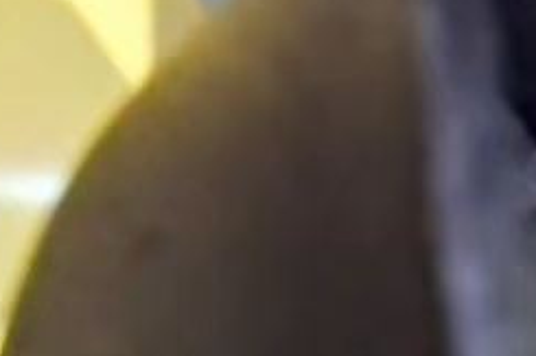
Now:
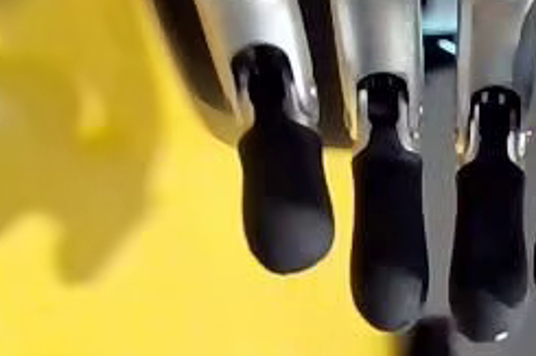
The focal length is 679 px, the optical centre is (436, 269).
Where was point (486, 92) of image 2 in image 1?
moved
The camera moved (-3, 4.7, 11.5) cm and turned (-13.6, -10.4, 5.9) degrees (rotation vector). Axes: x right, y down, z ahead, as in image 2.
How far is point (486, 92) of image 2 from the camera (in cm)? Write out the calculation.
Same point in image 1: it moved, so can't triangulate
Depth ~ 12.7 cm
